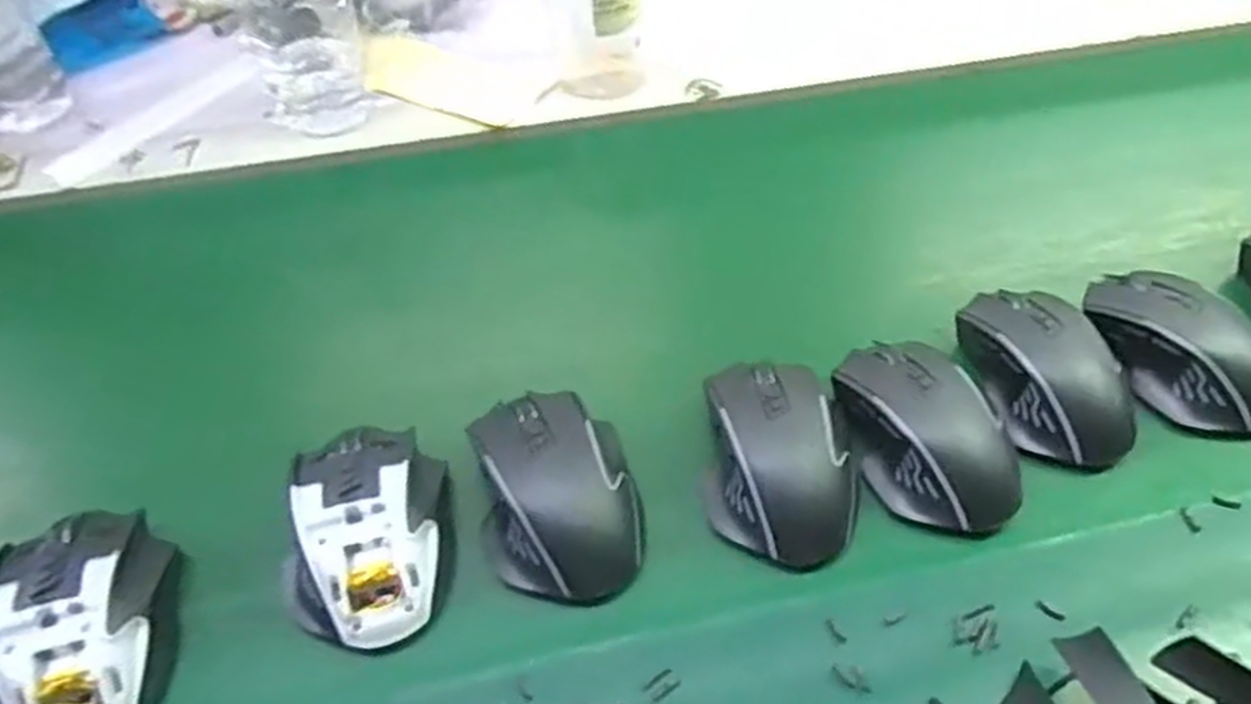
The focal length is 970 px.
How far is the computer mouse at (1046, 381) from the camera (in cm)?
51.2
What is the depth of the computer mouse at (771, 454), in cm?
47.5
